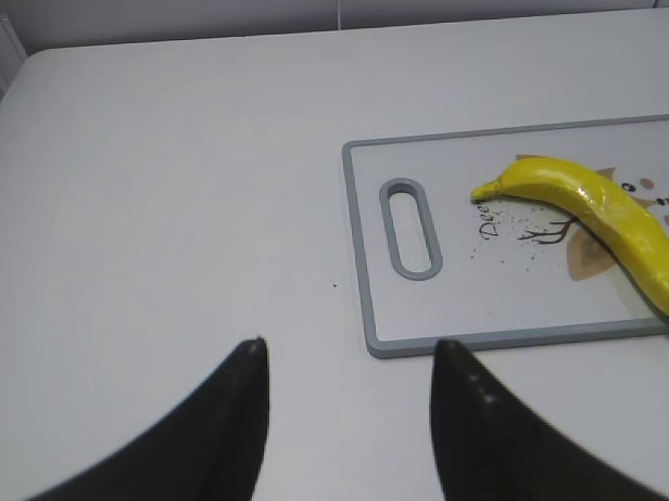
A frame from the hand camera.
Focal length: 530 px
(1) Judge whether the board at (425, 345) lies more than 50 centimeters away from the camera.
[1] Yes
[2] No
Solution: 2
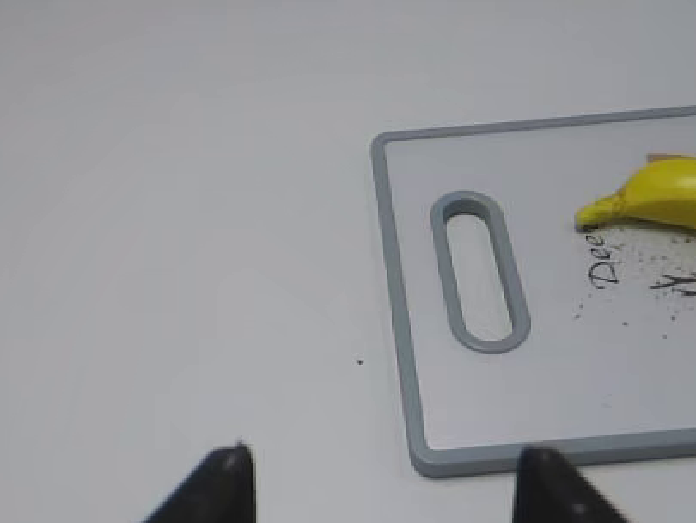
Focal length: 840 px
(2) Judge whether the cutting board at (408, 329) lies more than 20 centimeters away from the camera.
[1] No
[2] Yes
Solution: 2
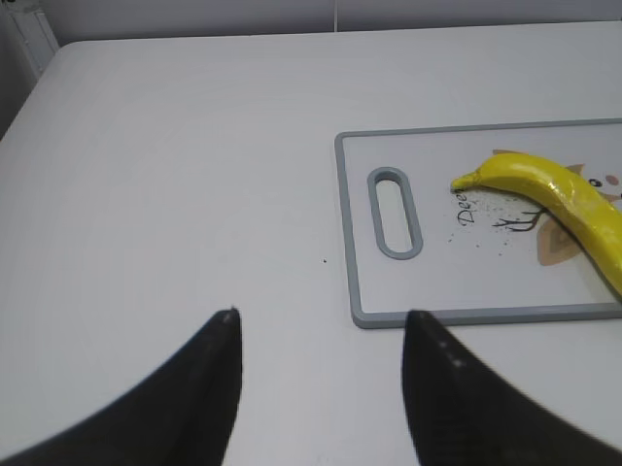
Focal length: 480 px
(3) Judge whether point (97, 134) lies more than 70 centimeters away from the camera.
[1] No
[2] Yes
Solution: 1
